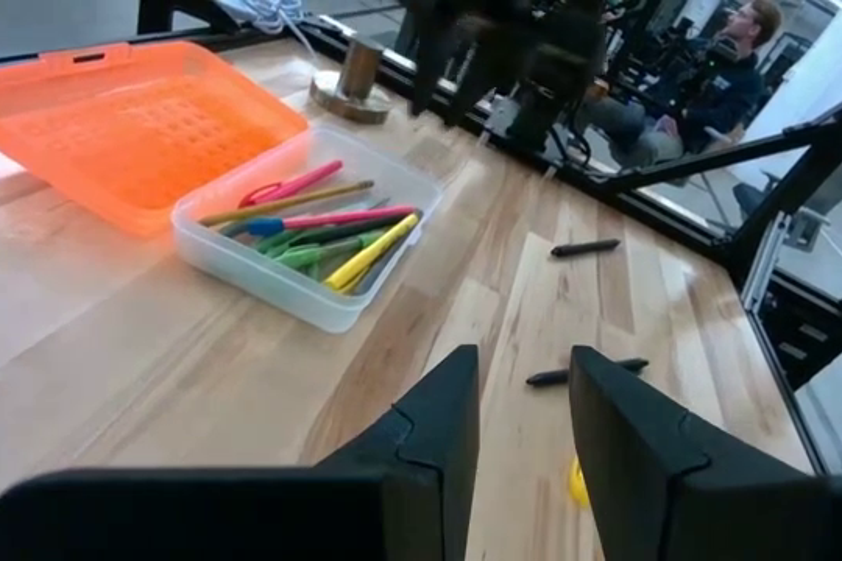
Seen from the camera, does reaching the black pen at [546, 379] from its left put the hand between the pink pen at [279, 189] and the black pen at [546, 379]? yes
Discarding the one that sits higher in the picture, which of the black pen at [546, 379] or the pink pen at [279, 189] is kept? the black pen
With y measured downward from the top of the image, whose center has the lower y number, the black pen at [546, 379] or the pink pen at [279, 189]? the pink pen
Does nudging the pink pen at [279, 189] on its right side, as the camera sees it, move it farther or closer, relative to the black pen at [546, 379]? farther
